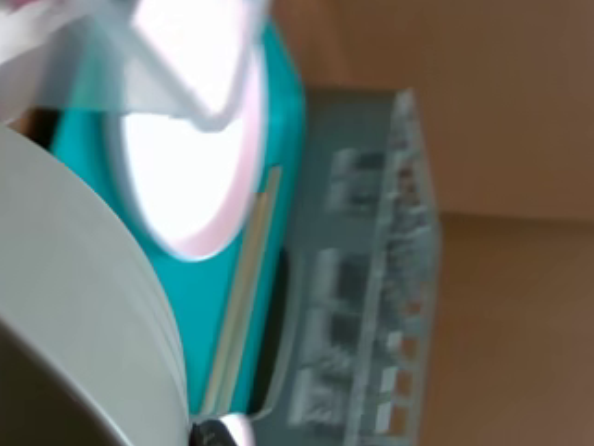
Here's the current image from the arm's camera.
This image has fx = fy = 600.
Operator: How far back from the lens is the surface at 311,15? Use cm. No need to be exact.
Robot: about 62 centimeters
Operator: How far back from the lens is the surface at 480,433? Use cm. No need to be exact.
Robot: about 113 centimeters
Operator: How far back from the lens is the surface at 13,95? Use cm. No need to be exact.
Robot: about 22 centimeters
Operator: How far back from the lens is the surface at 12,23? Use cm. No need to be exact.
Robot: about 20 centimeters
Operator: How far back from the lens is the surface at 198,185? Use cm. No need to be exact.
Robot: about 40 centimeters
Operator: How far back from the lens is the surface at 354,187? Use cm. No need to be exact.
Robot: about 56 centimeters
